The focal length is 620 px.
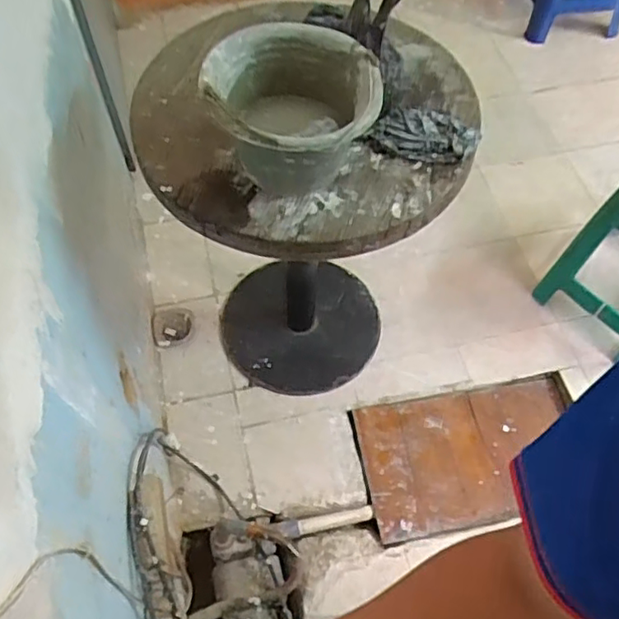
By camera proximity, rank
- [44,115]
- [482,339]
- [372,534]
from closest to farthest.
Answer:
[44,115]
[372,534]
[482,339]

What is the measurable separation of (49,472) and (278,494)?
83.0 centimetres

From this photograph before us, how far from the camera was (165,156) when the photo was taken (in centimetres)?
102.2

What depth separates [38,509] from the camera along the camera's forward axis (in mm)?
633

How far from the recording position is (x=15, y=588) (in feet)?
1.755

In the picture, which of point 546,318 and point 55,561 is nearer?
point 55,561

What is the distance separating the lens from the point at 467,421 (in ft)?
5.077

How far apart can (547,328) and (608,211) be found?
0.402 meters

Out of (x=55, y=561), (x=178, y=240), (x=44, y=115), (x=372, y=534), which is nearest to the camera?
(x=55, y=561)

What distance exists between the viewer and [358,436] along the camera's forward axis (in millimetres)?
1529

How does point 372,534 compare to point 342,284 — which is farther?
point 342,284

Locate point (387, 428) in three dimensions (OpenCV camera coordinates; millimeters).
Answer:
(192, 294, 1525)

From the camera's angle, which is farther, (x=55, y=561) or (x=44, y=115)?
(x=44, y=115)

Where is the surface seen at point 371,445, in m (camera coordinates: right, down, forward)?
(0.151, 0.332, 1.505)

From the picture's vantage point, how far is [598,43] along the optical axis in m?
2.208

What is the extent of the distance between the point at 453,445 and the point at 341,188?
81.8cm

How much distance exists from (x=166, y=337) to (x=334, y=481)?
0.607 m

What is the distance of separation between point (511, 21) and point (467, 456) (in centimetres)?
160.8

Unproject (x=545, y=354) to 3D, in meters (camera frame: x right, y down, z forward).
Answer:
(0.618, 0.118, 1.621)

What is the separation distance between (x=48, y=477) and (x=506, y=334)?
1.296m

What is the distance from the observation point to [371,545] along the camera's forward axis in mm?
1386

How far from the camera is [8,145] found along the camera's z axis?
2.522ft

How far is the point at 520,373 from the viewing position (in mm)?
1605
